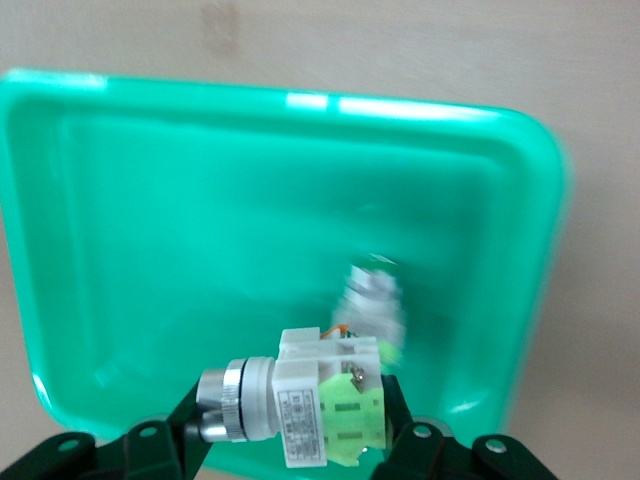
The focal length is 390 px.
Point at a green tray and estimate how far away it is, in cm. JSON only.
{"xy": [150, 201], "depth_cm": 27.1}
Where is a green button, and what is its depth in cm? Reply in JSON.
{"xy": [326, 411], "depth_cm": 13.0}
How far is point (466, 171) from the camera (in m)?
0.220
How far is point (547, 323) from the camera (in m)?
0.237
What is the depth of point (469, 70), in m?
0.203
